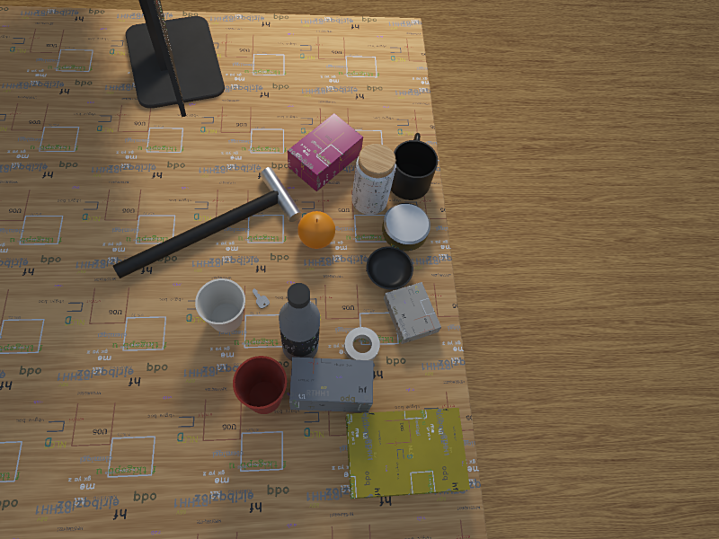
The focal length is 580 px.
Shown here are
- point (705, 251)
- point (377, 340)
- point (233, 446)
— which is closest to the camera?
point (233, 446)

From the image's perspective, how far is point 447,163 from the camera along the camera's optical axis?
208.8cm

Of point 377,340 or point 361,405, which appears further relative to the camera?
point 377,340

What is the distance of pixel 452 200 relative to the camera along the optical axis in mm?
2024

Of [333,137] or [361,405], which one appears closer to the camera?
[361,405]

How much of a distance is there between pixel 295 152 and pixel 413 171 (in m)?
0.233

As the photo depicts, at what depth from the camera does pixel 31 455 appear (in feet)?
2.833

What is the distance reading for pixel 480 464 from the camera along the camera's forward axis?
1.663m

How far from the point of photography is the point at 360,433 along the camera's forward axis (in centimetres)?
88.2

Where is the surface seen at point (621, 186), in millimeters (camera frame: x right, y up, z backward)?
(950, 302, -2109)

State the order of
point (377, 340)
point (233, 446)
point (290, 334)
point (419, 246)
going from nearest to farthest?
point (290, 334) < point (233, 446) < point (377, 340) < point (419, 246)

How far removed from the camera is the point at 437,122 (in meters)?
2.160

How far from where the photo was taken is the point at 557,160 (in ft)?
7.001

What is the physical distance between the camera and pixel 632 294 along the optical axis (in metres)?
1.931

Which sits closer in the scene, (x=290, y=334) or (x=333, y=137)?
(x=290, y=334)

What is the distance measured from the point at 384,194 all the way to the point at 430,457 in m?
0.445

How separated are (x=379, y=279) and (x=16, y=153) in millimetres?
709

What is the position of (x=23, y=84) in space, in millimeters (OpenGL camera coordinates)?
(-657, 361, -1137)

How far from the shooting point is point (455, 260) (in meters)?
1.929

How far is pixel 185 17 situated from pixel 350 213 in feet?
1.889

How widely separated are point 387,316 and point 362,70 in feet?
1.803

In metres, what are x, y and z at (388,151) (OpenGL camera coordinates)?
(0.049, 0.199, -0.977)

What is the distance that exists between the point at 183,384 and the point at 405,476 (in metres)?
0.375
